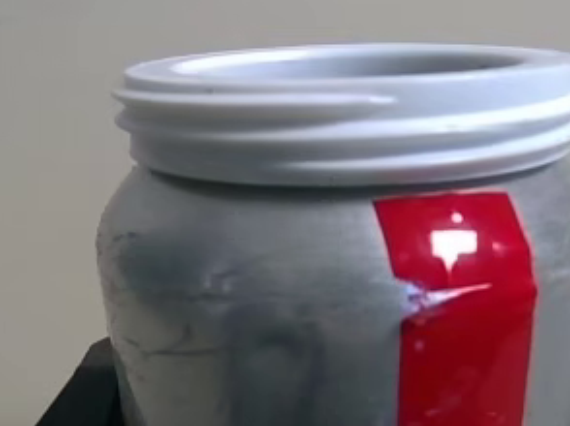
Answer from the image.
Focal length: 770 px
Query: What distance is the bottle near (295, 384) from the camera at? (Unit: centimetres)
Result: 7.0cm
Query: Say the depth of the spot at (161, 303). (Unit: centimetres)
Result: 7.4cm
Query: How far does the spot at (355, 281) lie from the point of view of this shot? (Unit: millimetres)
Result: 68mm
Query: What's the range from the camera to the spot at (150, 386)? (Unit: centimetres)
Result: 7.9cm
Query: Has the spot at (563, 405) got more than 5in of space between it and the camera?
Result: no
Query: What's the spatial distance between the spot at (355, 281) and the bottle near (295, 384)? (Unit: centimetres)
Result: 1.1cm
